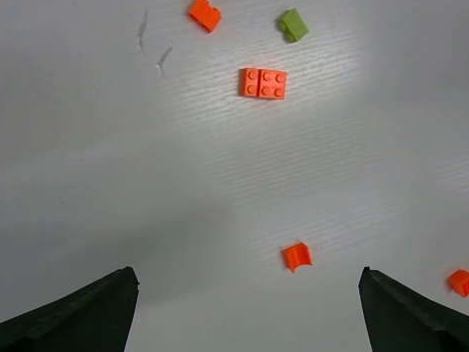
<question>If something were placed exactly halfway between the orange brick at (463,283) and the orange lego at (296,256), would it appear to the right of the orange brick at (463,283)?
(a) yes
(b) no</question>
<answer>b</answer>
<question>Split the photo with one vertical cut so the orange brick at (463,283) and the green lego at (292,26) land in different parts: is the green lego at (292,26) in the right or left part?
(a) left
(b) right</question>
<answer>a</answer>
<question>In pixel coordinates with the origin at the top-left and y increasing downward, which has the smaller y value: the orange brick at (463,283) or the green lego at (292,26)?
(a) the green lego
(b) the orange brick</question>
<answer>a</answer>
